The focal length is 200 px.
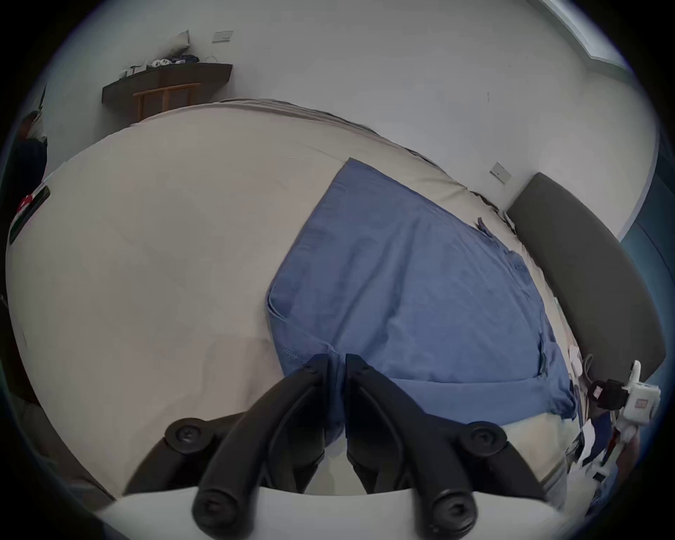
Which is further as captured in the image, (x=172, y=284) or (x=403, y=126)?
(x=403, y=126)

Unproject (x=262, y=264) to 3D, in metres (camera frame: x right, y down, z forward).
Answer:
(-0.070, -0.006, 0.176)

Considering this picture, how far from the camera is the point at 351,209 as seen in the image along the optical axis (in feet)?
0.924

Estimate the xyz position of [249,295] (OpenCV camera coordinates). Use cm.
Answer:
(-7.2, 2.0, 15.2)

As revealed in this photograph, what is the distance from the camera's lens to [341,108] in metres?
0.958

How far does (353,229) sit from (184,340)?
217 millimetres

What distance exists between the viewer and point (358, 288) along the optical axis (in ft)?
0.631

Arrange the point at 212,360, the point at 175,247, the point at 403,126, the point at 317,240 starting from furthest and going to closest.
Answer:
the point at 403,126, the point at 317,240, the point at 175,247, the point at 212,360

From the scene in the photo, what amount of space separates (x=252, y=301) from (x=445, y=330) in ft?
0.656

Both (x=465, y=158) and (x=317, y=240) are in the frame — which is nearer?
(x=317, y=240)

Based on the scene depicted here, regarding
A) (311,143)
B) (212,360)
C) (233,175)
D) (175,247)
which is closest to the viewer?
(212,360)

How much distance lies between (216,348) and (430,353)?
187 mm

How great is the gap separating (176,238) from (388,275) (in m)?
0.227

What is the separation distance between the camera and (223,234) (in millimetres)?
181

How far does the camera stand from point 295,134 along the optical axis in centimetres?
48.0

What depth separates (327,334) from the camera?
152mm

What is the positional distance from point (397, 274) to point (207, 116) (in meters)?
0.732

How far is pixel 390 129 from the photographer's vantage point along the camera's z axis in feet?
3.310

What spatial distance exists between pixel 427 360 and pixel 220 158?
419 mm

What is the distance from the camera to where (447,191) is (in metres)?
0.675

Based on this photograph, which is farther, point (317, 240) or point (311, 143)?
point (311, 143)

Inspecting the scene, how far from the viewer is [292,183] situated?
0.286 metres

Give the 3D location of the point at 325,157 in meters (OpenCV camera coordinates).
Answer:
(-0.029, -0.260, 0.411)
